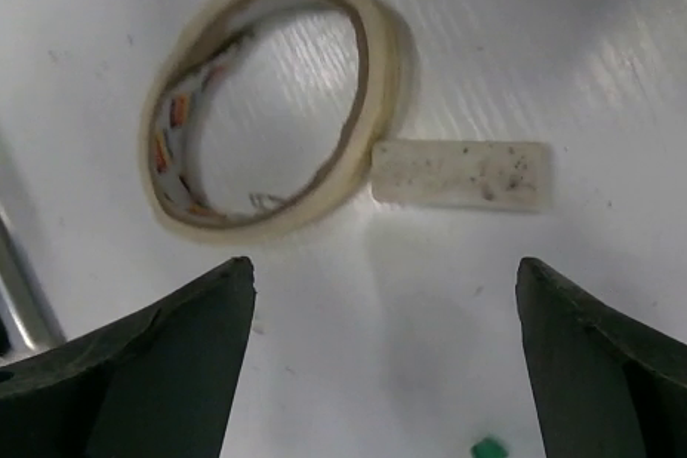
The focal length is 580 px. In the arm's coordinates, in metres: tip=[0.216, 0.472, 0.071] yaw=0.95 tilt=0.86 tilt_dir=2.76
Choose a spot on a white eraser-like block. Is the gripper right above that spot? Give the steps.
White eraser-like block: at (462, 174)
Spot straight below the gripper: (429, 244)
Offset right in the image ≈ 0.013 m
Offset up in the image ≈ 0.024 m
Image right, in the arm's axes = (cos(yaw), sin(yaw)) = (cos(0.95), sin(0.95)) = (0.582, 0.813)
Image up, in the arm's axes = (-sin(yaw), cos(yaw)) = (-0.813, 0.582)
Move = offset right * image right + offset up * image up = 0.013 * (0.582, 0.813) + 0.024 * (-0.813, 0.582) = (-0.012, 0.025) m
New position = tip + move = (0.216, 0.472) + (-0.012, 0.025) = (0.204, 0.497) m
Length of the move = sqrt((-0.012)^2 + 0.025^2) = 0.028 m
Lined up (within 0.02 m)? 0.028 >= 0.02, so no
